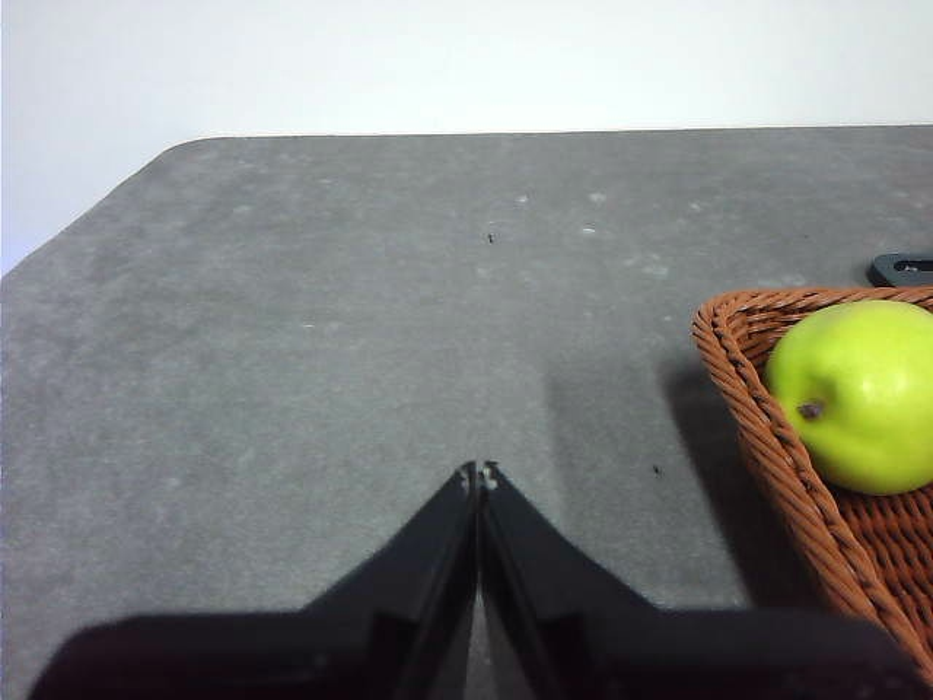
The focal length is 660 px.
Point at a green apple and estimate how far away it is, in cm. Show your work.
Location: (850, 372)
Edge pixels: (849, 304), (849, 487)
Size in pixels = 487 - 304 = 183 px
True size ~ 6.9 cm
Distance from the camera = focal length * true size / size in pixels = 660 * 6.9 / 183 = 24.9 cm
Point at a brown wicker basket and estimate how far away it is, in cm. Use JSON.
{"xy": [840, 535], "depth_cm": 18.4}
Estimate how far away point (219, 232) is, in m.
0.525
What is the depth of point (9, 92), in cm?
69.6
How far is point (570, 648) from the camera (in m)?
0.061
